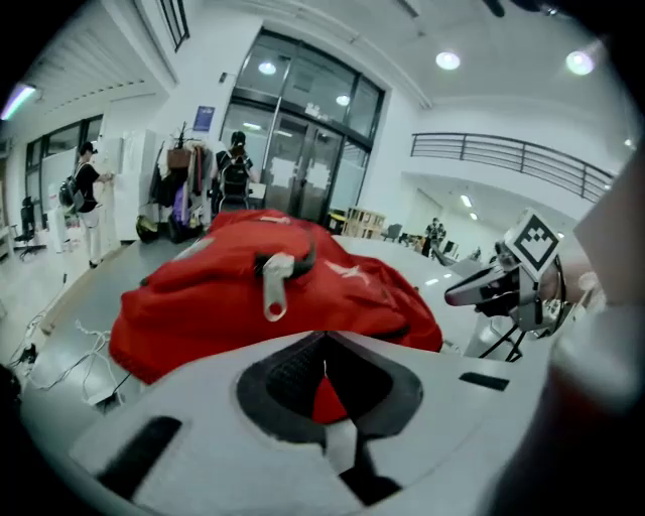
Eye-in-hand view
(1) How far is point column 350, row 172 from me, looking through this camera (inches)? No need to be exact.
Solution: Approximately 143 inches.
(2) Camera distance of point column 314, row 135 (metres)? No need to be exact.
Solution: About 2.79 metres.
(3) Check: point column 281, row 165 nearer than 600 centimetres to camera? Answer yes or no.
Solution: yes
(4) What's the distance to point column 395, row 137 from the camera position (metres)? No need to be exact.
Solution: 3.30 metres.
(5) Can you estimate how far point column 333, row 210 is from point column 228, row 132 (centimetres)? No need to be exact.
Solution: That's roughly 292 centimetres.
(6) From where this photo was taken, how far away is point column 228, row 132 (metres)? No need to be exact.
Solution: Close to 2.04 metres.
